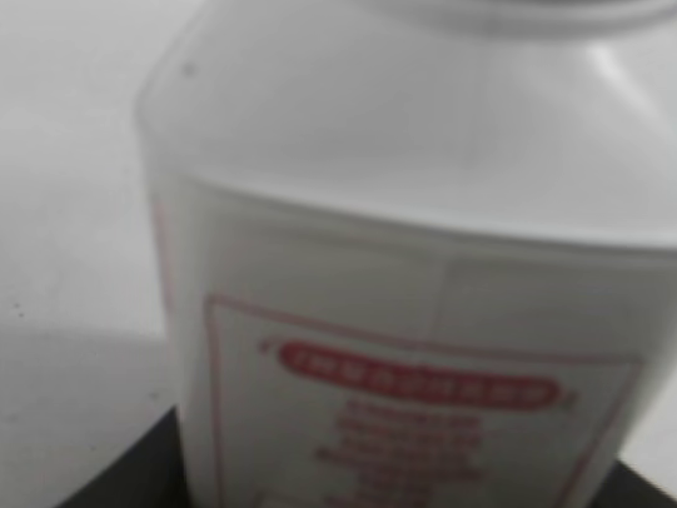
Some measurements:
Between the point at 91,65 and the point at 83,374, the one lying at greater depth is the point at 91,65.
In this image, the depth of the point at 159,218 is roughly 18 cm.
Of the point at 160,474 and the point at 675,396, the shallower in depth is the point at 160,474.
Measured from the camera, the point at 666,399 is 16 cm away.
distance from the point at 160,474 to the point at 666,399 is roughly 13 cm
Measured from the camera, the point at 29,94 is 22 cm away.
